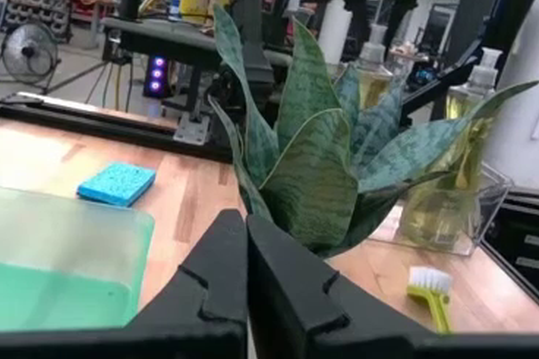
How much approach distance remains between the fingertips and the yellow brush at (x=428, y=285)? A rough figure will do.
12 in
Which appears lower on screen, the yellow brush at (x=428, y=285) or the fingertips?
the yellow brush at (x=428, y=285)
